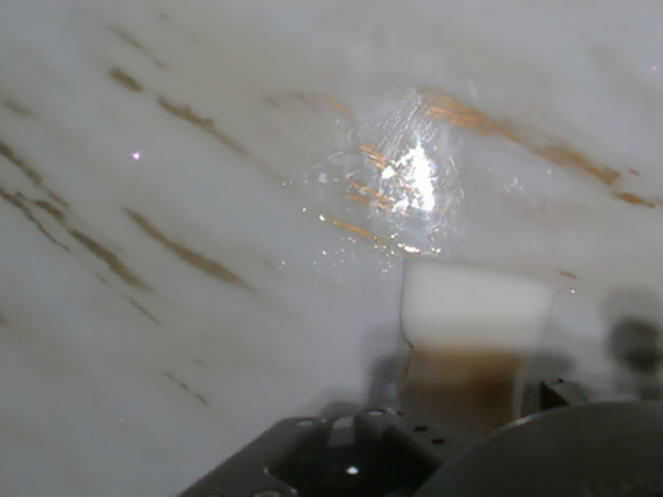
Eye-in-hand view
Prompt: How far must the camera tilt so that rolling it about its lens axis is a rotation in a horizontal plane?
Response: 6°

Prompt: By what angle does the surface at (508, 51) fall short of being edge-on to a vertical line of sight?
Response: 90°

